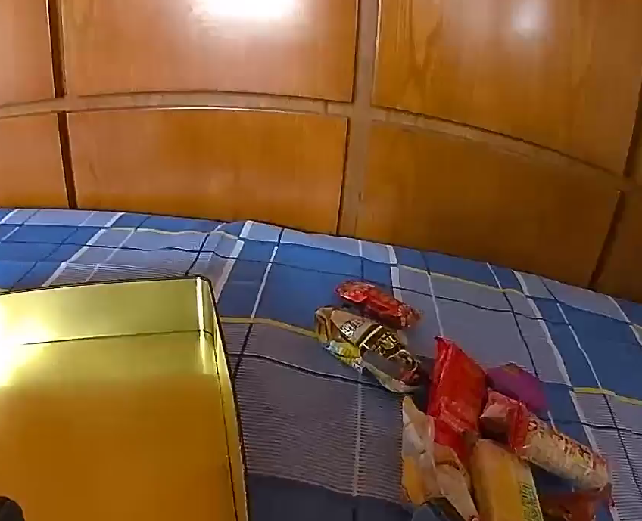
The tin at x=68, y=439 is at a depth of 245 millimetres.
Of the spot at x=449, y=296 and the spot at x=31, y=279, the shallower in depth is the spot at x=31, y=279.
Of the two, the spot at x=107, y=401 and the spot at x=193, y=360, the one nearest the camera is the spot at x=107, y=401.
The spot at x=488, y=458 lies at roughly 261 millimetres from the camera.
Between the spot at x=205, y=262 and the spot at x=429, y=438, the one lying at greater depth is the spot at x=205, y=262.
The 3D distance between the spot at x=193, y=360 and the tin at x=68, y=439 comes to 112 millimetres.
